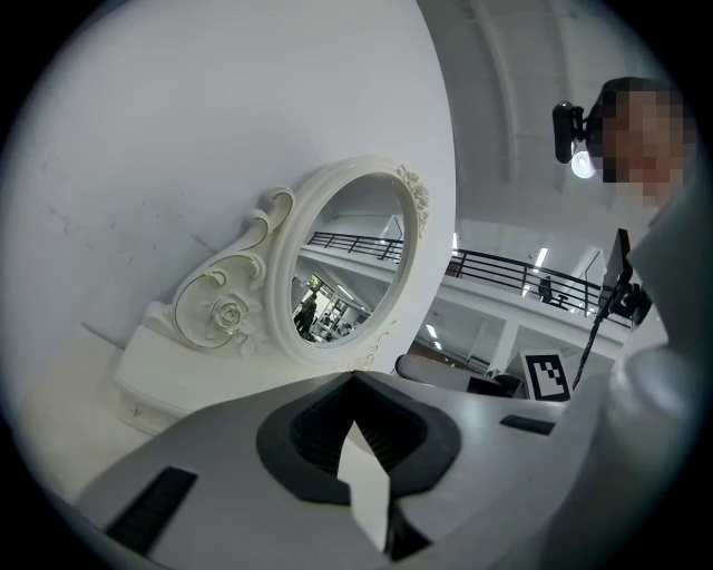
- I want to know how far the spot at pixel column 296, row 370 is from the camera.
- I'd say 393 millimetres.
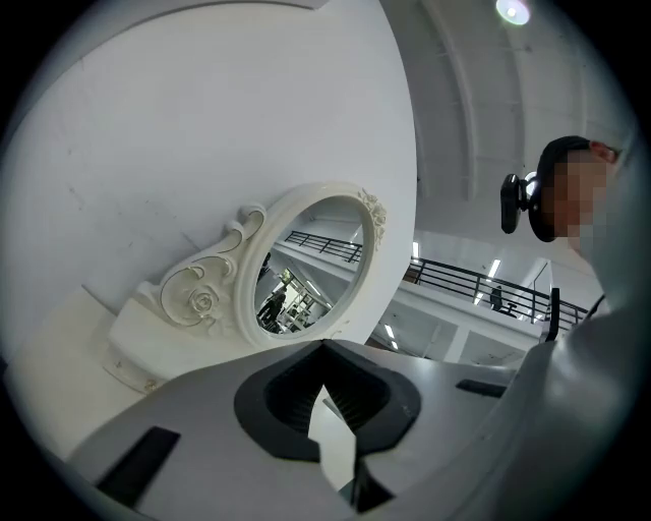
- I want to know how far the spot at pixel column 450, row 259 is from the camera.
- I'd say 4510 millimetres.
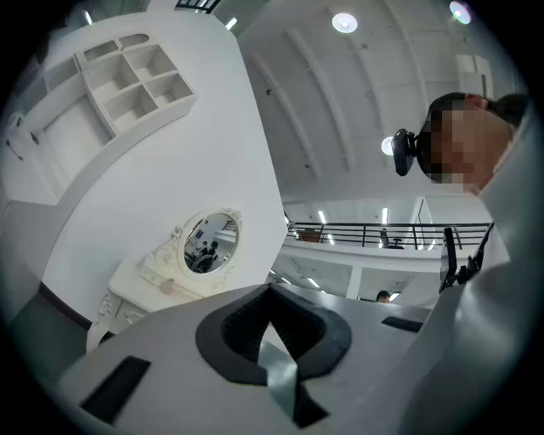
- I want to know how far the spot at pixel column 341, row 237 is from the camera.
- I'd say 3666 millimetres.
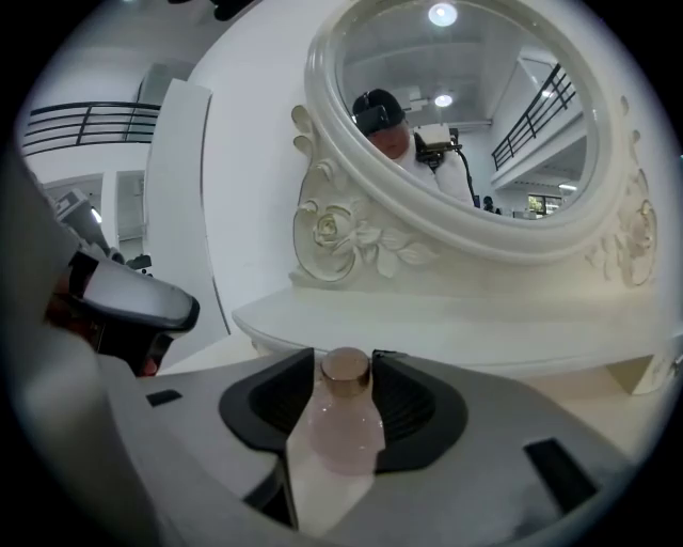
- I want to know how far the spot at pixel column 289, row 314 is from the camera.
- I'd say 197 millimetres.
